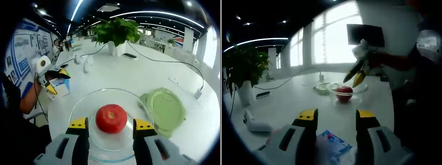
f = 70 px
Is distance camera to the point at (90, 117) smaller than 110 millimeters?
nope
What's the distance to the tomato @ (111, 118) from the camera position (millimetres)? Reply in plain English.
Relative to the camera, the tomato @ (111, 118) sits at a depth of 133 millimeters.
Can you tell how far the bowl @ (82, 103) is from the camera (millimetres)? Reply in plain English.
The bowl @ (82, 103) appears at a camera distance of 225 millimeters.
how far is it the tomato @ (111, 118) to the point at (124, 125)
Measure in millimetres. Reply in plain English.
The 3D distance between the tomato @ (111, 118) and the point at (124, 125) comes to 34 millimeters.
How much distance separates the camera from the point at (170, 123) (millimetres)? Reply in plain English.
Along the camera's viewing axis, the point at (170, 123) is 145 millimeters out.
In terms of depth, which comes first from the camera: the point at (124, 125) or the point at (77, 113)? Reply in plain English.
Comparing the point at (124, 125) with the point at (77, 113), the nearer to the camera is the point at (124, 125).
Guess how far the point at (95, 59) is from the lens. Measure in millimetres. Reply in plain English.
Seen from the camera, the point at (95, 59) lies at a depth of 516 millimeters.
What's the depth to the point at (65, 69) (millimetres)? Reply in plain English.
The point at (65, 69) lies at roughly 426 millimeters from the camera.
